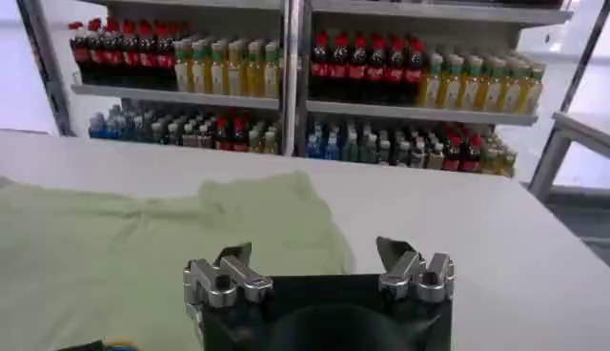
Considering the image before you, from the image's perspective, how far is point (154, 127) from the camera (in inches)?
53.55

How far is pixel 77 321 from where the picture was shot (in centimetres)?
26.8

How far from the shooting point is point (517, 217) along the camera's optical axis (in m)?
0.455

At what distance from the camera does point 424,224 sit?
1.402ft

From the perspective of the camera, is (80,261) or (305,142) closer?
(80,261)

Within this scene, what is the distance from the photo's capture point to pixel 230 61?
1235mm

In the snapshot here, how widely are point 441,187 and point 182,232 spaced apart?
40.3cm

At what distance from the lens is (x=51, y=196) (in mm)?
438

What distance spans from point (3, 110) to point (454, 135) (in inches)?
109.19

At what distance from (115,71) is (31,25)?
28.7cm

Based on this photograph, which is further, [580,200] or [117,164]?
[580,200]

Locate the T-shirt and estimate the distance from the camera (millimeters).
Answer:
[143,248], 355 millimeters

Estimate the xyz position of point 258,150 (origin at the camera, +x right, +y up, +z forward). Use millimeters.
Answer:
(-217, 136, 1369)

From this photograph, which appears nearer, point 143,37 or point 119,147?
point 119,147

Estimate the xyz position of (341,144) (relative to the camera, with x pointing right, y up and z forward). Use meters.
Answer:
(0.141, 0.160, 1.364)

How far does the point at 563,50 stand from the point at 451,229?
1540 millimetres

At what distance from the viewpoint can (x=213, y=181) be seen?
1.648 ft

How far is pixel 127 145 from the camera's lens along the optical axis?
609 mm
